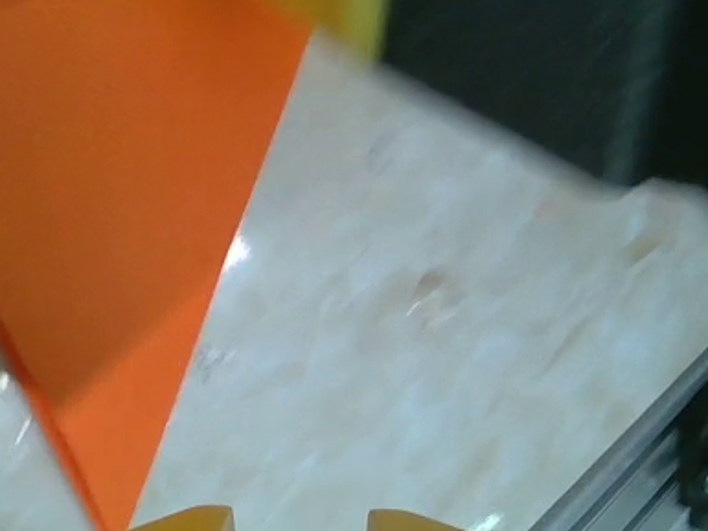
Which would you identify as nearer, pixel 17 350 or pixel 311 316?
pixel 17 350

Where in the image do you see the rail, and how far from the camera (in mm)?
(618, 487), 279 mm

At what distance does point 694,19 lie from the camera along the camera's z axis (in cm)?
7.5

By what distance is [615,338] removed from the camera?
0.247 meters

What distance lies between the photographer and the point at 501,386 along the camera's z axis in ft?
0.682

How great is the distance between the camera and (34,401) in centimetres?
11.5

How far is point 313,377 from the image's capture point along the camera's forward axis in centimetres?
15.7

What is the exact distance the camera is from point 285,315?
14.8 centimetres

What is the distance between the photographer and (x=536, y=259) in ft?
0.671

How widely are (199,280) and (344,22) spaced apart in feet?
0.222

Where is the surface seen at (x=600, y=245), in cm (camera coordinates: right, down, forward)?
(7.4, -0.6, 22.6)

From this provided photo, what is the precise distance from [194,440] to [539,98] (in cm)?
9.6

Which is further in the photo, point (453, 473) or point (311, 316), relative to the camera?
point (453, 473)

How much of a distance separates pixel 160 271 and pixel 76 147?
26 mm

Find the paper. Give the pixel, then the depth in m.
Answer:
[91, 199], 0.114 m

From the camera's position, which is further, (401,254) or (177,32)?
(401,254)

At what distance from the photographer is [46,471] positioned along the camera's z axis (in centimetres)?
12.0

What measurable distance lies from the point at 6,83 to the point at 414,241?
9.6cm

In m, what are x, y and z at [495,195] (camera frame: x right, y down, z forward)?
(0.035, -0.017, 0.185)
